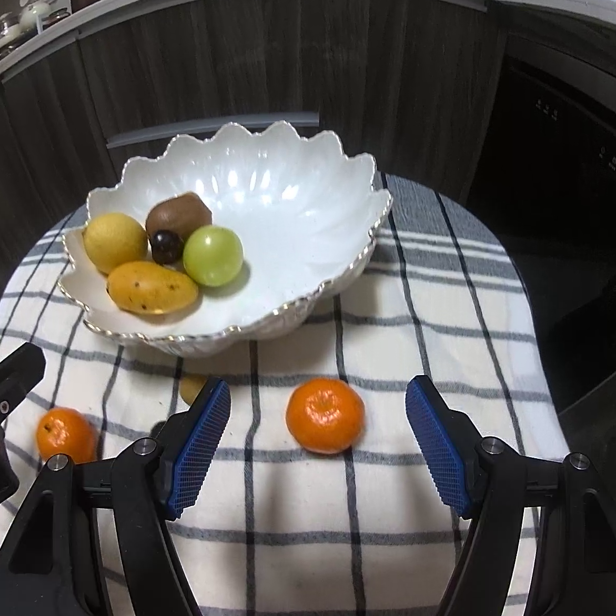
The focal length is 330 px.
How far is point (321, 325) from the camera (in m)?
0.25
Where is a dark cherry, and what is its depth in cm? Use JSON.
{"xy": [168, 245], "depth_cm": 23.5}
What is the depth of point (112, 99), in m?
0.59
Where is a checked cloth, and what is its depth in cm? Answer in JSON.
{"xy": [287, 530], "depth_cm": 15.4}
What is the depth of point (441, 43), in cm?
50.8
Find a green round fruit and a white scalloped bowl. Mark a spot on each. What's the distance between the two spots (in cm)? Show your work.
Green round fruit: pixel (211, 250), depth ≈ 23.3 cm
White scalloped bowl: pixel (305, 209), depth ≈ 32.0 cm
Difference across the image ≈ 8.5 cm
Depth difference = 32.0 − 23.3 = 8.7 cm
Total distance = √(difference across the image² + depth difference²) = √(8.5² + 8.7²) = 12.2 cm
